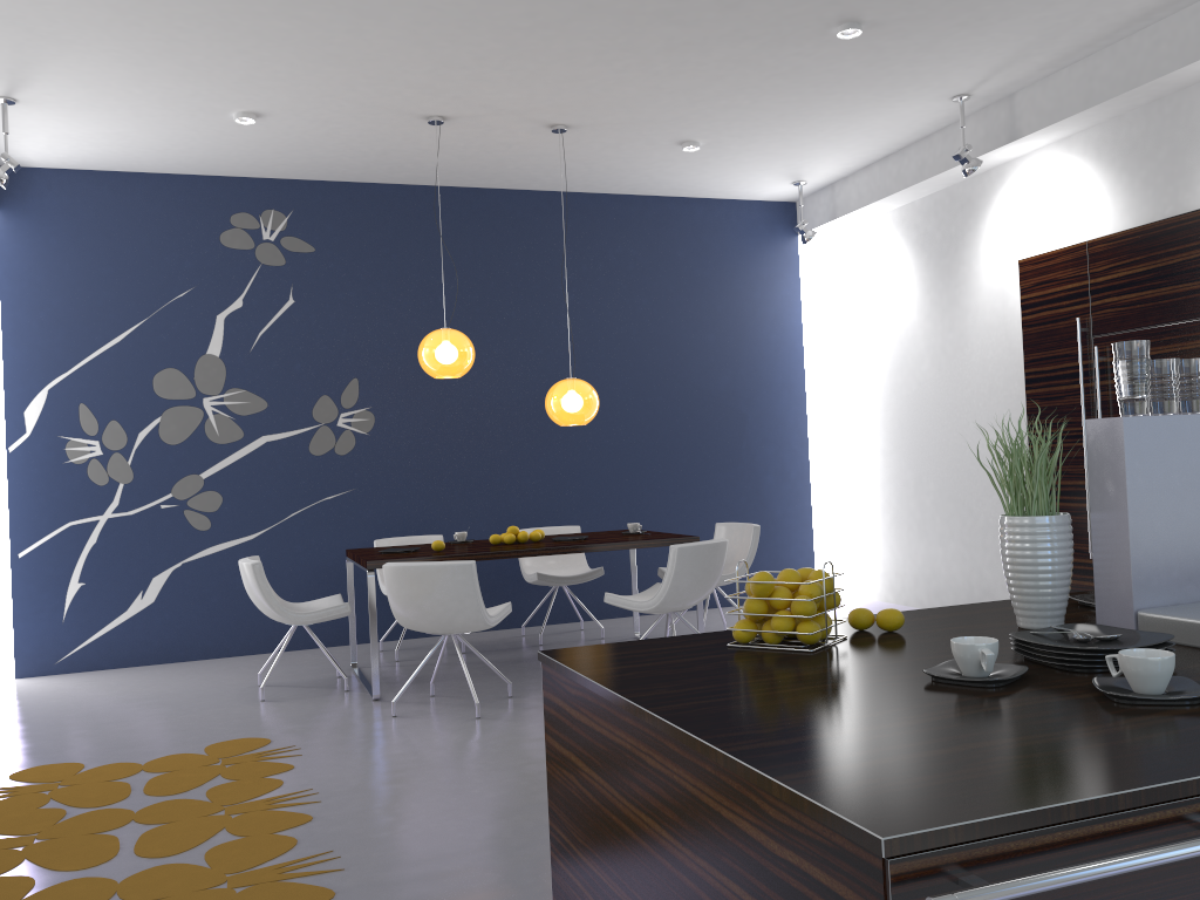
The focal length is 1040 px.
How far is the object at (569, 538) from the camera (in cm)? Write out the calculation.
Opposite edges: (551, 538), (588, 536)
Real size ≈ 23.7 cm
Size in pixels = √((588 - 551)² + (538 - 536)²) = 37 px
Distance = focal length × real size / size in pixels = 1040 × 23.7 / 37 = 666.2 cm
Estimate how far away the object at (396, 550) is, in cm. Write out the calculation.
Opposite edges: (378, 551), (420, 549)
Real size ≈ 25.8 cm
Size in pixels = √((420 - 378)² + (551 - 549)²) = 42 px
Distance = focal length × real size / size in pixels = 1040 × 25.8 / 42 = 638.9 cm
